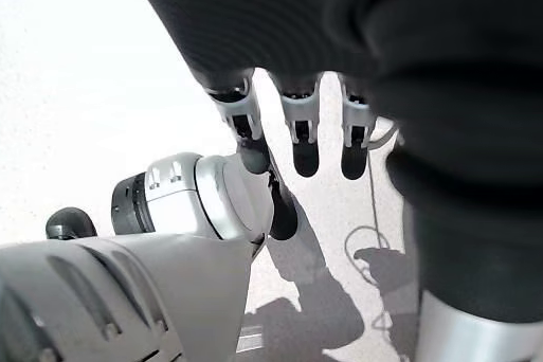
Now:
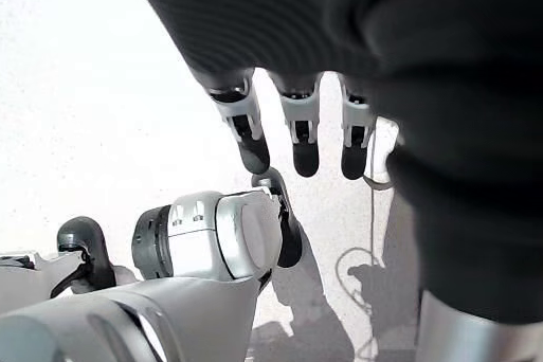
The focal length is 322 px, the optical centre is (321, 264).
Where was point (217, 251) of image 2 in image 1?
[201, 212]
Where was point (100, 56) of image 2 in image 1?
[62, 33]
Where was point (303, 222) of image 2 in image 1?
[297, 192]
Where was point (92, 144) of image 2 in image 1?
[68, 129]
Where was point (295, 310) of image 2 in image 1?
[301, 286]
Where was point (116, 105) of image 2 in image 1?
[87, 84]
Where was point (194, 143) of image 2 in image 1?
[173, 117]
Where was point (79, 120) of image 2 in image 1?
[51, 104]
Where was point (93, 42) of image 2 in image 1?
[54, 18]
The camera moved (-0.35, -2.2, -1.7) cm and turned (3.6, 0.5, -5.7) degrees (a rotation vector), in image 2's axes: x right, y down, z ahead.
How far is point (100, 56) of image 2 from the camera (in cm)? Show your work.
Same point in image 1: (62, 33)
Lens distortion: too large to triangulate
Estimated depth ≈ 57.8 cm
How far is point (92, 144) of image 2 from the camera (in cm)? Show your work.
Same point in image 1: (68, 129)
Lens distortion: too large to triangulate
Estimated depth ≈ 60.1 cm
